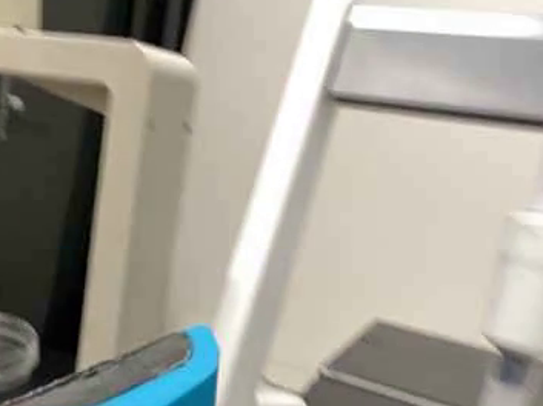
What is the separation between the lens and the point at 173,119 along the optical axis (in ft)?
1.011

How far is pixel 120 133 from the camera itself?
29.6 cm

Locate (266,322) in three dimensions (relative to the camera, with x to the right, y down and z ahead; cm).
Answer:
(-0.2, 6.3, 36.7)

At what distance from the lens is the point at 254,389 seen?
0.375m

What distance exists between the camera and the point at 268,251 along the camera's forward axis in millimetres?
350

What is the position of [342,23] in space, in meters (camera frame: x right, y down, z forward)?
(0.034, -0.088, 0.354)

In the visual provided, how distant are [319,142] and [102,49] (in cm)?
12.1

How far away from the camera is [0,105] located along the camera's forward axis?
374mm

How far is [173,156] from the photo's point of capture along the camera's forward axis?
1.030 ft

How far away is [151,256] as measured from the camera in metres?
0.319

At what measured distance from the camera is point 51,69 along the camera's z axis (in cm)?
31.0

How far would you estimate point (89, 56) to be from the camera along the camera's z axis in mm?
300

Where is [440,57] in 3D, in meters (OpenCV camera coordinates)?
(0.075, -0.065, 0.326)

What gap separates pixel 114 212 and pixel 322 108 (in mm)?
120
